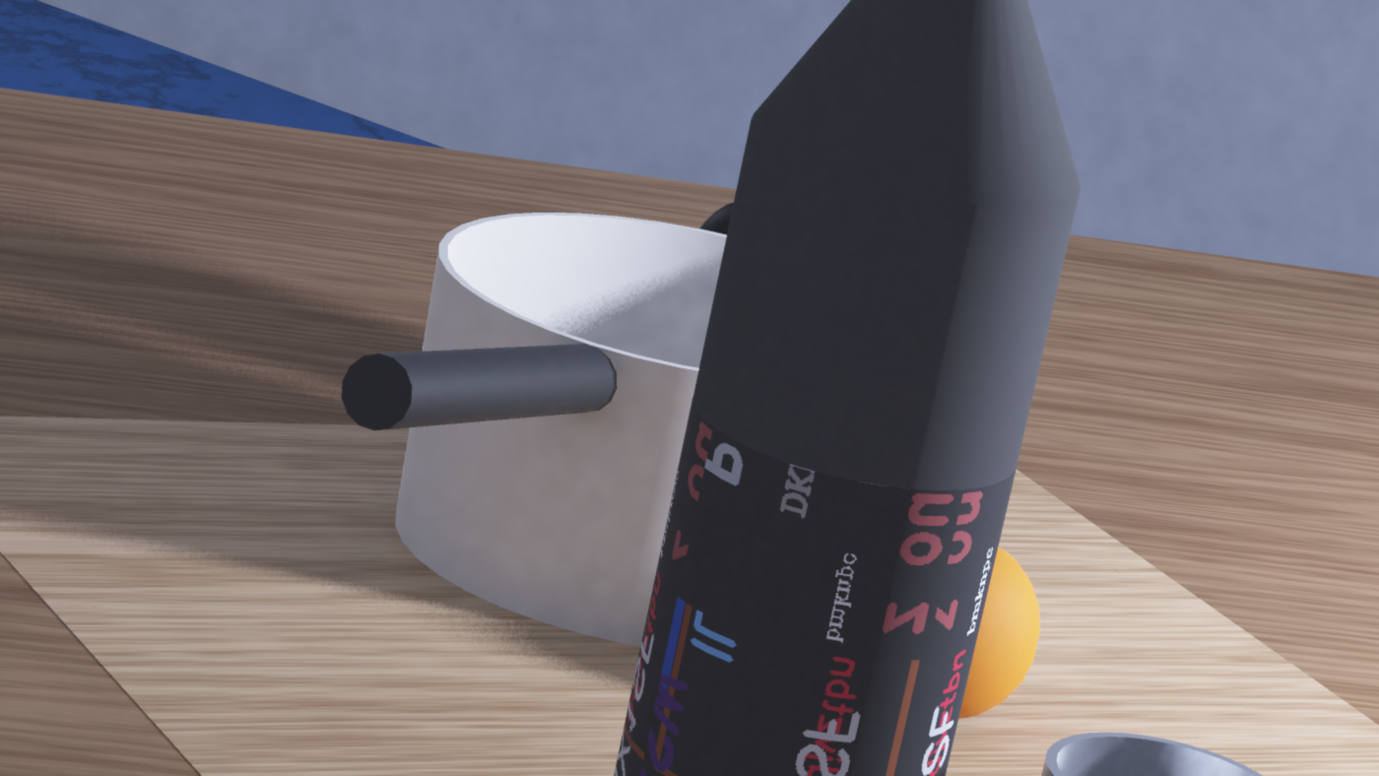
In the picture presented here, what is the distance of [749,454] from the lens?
123.9cm

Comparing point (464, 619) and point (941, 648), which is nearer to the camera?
point (941, 648)

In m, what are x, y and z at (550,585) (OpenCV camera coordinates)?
(-0.045, 0.063, 1.534)

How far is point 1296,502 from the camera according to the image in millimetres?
1829

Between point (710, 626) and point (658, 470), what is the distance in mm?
265

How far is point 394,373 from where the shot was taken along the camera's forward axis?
135.1 cm

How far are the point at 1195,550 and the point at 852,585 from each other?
1.730 ft

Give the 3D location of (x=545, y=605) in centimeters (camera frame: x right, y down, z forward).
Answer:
(-4.6, 7.0, 153.6)

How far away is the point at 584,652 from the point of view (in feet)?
4.985

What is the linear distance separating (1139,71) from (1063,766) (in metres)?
3.372

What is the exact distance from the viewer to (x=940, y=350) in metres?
1.222

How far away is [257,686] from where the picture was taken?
143.6 cm

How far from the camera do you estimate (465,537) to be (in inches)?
61.01

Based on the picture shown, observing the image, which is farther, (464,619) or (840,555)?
(464,619)

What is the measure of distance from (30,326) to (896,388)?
58.2cm

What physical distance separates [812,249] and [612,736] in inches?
11.03

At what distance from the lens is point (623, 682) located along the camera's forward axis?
150.1cm

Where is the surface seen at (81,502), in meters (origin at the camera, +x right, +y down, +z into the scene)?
(-0.198, 0.037, 1.559)

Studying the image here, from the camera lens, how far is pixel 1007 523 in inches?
68.20

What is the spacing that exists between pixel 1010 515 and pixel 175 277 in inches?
13.13
